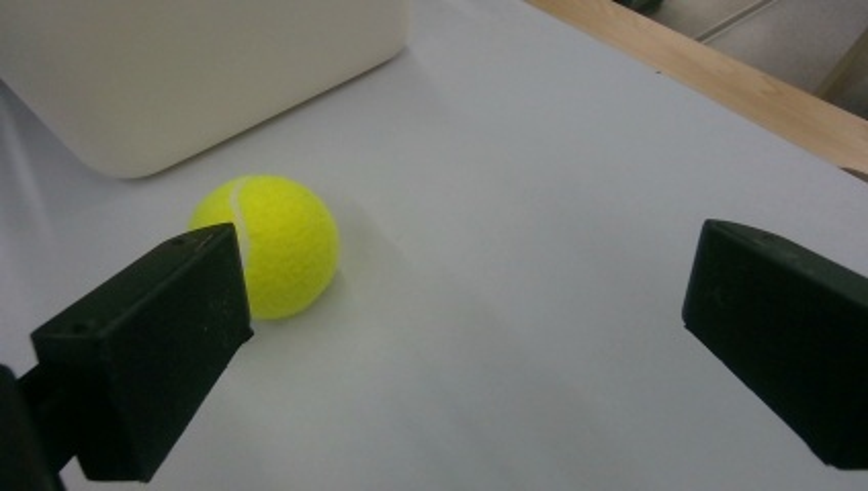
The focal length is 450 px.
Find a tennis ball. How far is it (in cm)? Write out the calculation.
Location: (281, 219)
Endpoints: (232, 180), (314, 297)
Apparent size = sqrt((314 - 232)**2 + (297 - 180)**2) = 143 px
Physical size ~ 6.2 cm
Depth = focal length * physical size / apparent size = 450 * 6.2 / 143 = 19.5 cm
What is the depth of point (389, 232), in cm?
25.3
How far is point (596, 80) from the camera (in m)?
0.333
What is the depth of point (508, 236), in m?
0.251
